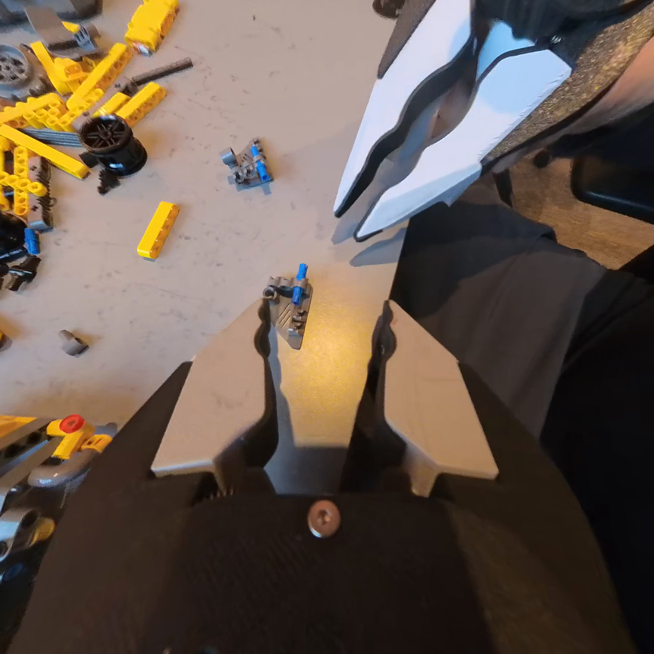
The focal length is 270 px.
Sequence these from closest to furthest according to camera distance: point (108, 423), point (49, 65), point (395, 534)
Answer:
point (395, 534) → point (108, 423) → point (49, 65)

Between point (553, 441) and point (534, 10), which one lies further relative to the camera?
point (553, 441)

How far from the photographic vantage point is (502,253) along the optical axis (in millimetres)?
266

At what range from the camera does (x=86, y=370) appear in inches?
6.01

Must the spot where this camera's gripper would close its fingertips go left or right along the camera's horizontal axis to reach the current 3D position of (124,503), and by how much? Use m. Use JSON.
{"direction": "left", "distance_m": 0.040}

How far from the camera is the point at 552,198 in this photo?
39.91 inches

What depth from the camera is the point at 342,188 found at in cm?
15.1

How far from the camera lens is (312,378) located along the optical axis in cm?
15.5

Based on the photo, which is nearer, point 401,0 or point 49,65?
point 49,65

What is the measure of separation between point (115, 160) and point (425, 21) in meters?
0.192

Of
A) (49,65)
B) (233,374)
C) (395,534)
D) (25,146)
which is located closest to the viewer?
(395,534)

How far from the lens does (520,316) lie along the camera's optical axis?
24.4 cm

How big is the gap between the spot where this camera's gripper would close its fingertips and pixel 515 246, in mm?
229

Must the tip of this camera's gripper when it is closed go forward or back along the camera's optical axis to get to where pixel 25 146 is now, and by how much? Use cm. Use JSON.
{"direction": "forward", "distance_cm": 3.2}

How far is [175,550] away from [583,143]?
0.288 metres

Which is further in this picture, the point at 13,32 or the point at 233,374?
the point at 13,32

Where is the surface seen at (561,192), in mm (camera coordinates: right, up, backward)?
(873, 499, -1021)

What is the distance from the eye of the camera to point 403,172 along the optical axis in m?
0.193

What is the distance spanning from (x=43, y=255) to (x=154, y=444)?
186 millimetres

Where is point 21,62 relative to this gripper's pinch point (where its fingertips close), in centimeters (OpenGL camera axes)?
(-21.9, 17.5, -4.4)

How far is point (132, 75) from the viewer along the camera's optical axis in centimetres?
21.5

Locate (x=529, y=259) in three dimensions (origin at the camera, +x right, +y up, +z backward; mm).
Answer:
(195, 65, -264)

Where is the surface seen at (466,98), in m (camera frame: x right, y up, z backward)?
(0.078, 0.127, -0.153)

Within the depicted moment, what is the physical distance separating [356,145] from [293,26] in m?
0.191

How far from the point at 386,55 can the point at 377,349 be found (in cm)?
14.7

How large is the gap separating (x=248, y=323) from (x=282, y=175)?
0.133 metres

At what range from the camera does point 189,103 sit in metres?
0.208
